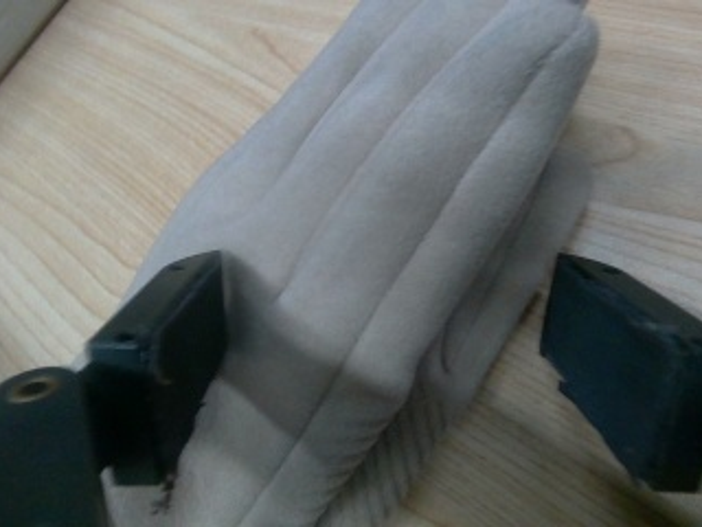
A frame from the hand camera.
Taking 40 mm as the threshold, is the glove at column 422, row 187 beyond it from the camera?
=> yep
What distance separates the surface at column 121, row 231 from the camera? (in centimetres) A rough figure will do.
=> 16 cm
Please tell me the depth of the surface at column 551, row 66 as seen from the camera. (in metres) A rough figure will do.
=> 0.08 m
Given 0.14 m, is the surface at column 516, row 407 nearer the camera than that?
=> yep
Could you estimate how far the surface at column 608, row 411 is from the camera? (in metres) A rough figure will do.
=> 0.07 m
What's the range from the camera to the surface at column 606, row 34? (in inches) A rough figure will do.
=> 5 in
